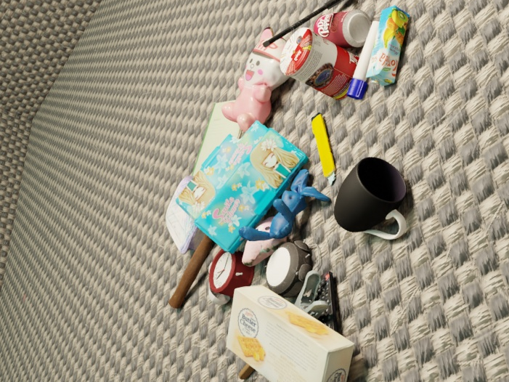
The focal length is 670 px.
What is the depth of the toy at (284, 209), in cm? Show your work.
Edges: (238, 233), (309, 174)
Physical size: about 15.7 cm
Size in the image = sqrt((309 - 238)^2 + (233 - 174)^2) = 92 px
Distance from the camera = focal length * physical size / size in the image = 670 * 15.7 / 92 = 114.3 cm
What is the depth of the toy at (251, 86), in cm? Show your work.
Edges: (285, 40), (239, 128)
Physical size: about 20.5 cm
Size in the image = sqrt((285 - 239)^2 + (128 - 40)^2) = 99 px
Distance from the camera = focal length * physical size / size in the image = 670 * 20.5 / 99 = 138.7 cm
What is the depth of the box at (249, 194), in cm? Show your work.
Edges: (279, 133), (200, 230)
Physical size: about 23.2 cm
Size in the image = sqrt((279 - 200)^2 + (230 - 133)^2) = 125 px
Distance from the camera = focal length * physical size / size in the image = 670 * 23.2 / 125 = 124.4 cm
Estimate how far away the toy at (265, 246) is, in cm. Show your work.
Edges: (275, 218), (242, 263)
Physical size: about 10.1 cm
Size in the image = sqrt((275 - 242)^2 + (263 - 218)^2) = 56 px
Distance from the camera = focal length * physical size / size in the image = 670 * 10.1 / 56 = 120.8 cm
